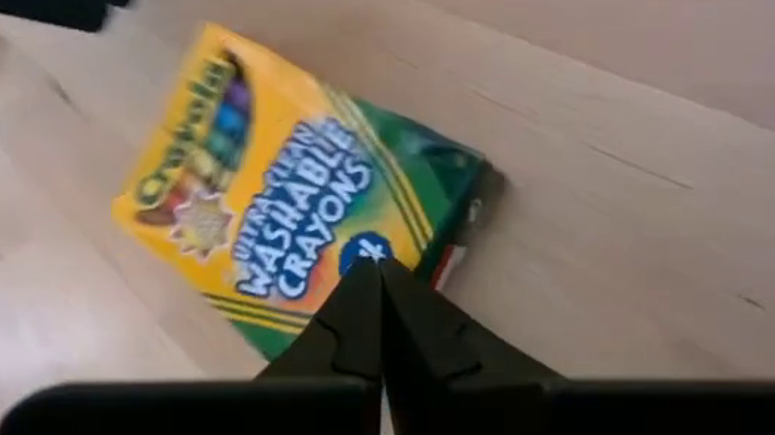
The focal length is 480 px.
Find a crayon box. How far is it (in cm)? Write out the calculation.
Pixel: (295, 209)
Endpoints: (238, 328), (353, 98)
Size in the image = √((353 − 238)² + (328 − 98)²) = 257 px
Real size ≈ 6.8 cm
Depth = focal length × real size ÷ size in the image = 480 × 6.8 ÷ 257 = 12.7 cm
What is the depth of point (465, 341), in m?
0.068
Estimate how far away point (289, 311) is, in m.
0.122
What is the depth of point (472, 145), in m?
0.131
